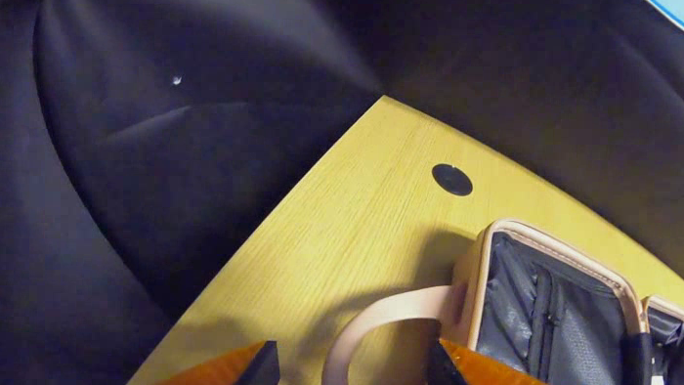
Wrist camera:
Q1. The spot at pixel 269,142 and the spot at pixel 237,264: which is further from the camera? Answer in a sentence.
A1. My answer is the spot at pixel 269,142.

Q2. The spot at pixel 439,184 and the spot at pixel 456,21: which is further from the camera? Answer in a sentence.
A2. My answer is the spot at pixel 439,184.

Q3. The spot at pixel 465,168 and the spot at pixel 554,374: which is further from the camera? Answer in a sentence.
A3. My answer is the spot at pixel 465,168.

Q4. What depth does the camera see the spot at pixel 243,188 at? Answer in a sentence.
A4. It's about 445 millimeters away.

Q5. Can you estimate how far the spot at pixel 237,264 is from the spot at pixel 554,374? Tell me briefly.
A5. approx 261 millimeters

